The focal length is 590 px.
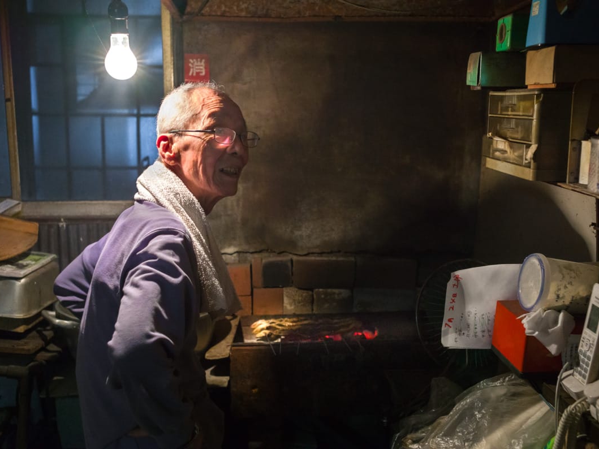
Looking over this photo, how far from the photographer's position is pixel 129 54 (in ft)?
11.9

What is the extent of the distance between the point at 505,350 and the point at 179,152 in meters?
1.34

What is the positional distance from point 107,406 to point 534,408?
4.82 ft

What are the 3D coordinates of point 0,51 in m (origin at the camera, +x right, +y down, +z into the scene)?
(-2.09, -1.21, 4.11)

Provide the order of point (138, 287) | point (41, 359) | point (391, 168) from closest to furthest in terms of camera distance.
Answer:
point (138, 287)
point (41, 359)
point (391, 168)

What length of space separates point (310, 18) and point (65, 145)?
2.04 metres

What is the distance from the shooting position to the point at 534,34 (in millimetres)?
2196

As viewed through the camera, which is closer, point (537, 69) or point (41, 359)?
point (537, 69)

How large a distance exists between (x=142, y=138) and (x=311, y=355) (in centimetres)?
213

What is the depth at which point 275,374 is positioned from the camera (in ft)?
11.4

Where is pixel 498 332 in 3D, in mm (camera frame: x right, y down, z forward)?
(727, 396, 2134)

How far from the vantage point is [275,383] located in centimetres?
347

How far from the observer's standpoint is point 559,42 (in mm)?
2121

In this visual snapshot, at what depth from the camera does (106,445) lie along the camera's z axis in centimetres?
178

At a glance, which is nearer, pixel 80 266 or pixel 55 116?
pixel 80 266

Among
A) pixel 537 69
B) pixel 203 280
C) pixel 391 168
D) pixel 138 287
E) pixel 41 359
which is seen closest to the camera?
pixel 138 287

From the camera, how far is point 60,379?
353cm

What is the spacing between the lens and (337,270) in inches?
168

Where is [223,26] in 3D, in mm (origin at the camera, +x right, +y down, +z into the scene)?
(-525, -1365, 4038)

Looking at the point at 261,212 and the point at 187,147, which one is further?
the point at 261,212

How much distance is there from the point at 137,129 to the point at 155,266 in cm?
309

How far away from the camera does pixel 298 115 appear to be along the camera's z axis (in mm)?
4141

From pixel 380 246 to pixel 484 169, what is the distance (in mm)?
917
